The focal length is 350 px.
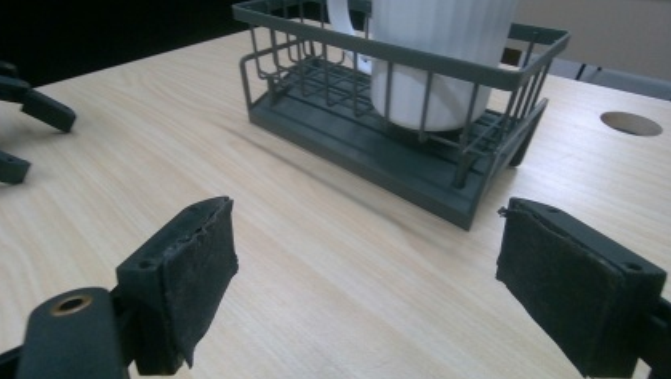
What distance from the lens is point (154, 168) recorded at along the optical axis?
0.937 feet

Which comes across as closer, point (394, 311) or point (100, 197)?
point (394, 311)

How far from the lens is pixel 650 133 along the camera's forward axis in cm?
34.5

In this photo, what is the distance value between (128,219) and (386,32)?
0.688 ft

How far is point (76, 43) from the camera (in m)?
0.853

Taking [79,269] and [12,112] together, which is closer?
[79,269]

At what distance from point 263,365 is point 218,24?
1242mm

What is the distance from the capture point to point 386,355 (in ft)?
0.546

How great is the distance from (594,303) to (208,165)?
0.897ft

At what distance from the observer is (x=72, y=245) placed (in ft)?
0.731

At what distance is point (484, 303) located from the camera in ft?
0.615

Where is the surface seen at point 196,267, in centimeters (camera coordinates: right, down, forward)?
(-3.0, 1.7, 7.5)

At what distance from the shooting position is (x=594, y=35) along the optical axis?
1311 millimetres

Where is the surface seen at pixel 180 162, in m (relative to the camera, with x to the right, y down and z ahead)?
(-0.131, -0.023, 0.292)

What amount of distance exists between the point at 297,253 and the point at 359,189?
0.074 meters

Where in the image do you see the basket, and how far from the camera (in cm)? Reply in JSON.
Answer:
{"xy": [444, 197], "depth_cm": 23.1}

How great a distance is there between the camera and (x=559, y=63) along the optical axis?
2.189m

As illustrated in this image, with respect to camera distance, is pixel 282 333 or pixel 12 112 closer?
pixel 282 333
